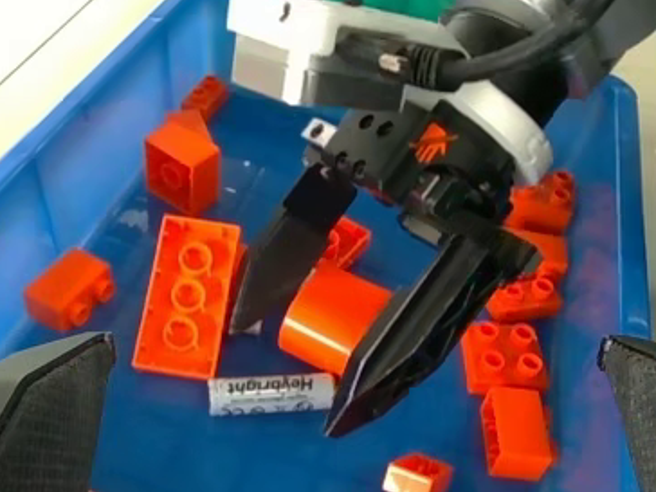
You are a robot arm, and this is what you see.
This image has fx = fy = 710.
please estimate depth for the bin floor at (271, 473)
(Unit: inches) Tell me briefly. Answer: Relative to the camera, the bin floor at (271, 473) sits at a depth of 9.4 inches.
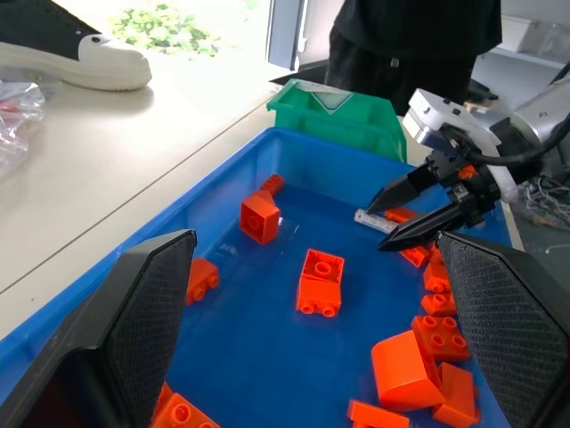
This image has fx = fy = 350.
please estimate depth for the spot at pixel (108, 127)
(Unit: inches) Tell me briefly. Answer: Relative to the camera, the spot at pixel (108, 127) sits at a depth of 17.4 inches.
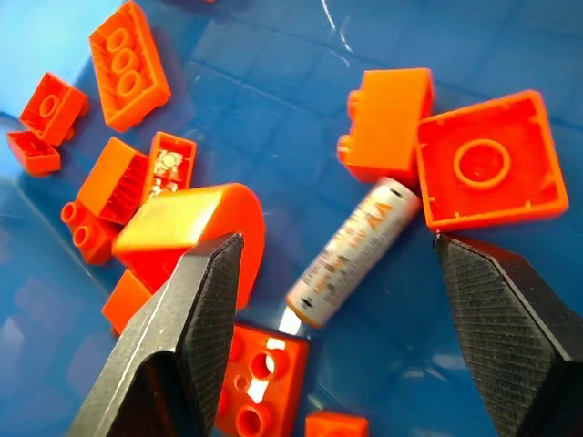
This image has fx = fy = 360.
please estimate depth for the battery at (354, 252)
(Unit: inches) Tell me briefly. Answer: Relative to the camera, the battery at (354, 252) sits at a depth of 4.2 inches.
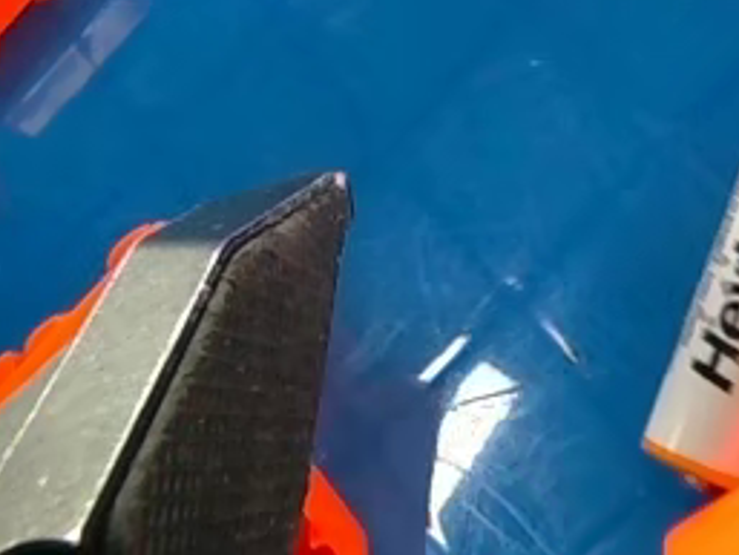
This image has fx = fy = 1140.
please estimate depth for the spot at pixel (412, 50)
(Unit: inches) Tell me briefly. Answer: Relative to the camera, the spot at pixel (412, 50) sits at a depth of 6.2 inches.
